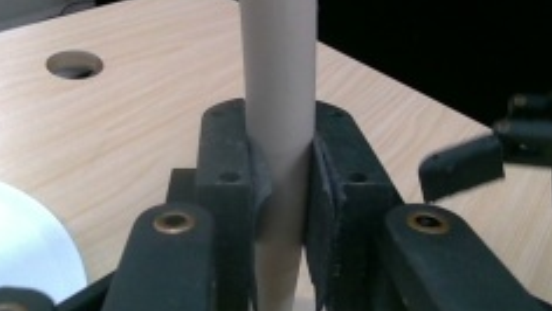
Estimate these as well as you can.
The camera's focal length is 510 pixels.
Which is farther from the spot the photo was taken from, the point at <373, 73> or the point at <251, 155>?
point at <373, 73>
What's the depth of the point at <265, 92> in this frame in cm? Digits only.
8.4
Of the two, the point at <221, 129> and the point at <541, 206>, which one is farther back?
point at <541, 206>
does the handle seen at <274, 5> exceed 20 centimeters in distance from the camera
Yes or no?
no
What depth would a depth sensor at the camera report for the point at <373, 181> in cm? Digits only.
8.0
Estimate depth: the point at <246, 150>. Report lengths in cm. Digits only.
8.7
